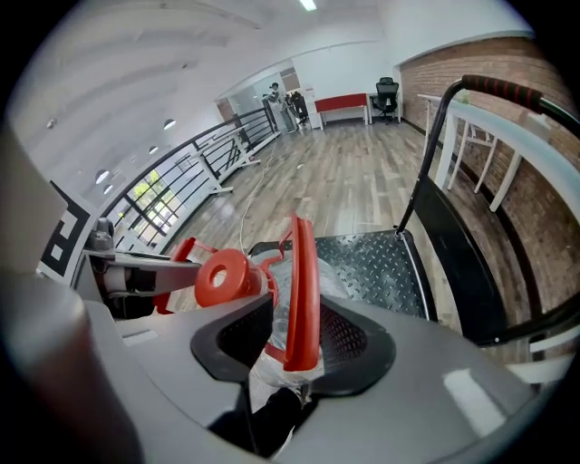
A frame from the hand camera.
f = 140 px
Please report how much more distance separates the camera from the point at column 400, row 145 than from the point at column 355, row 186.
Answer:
204 mm.
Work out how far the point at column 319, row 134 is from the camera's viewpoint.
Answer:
1720 mm.
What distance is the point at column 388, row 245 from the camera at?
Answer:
371 mm.
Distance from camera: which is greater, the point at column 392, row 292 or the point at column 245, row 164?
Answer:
The point at column 245, row 164.
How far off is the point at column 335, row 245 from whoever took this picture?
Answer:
430 mm.
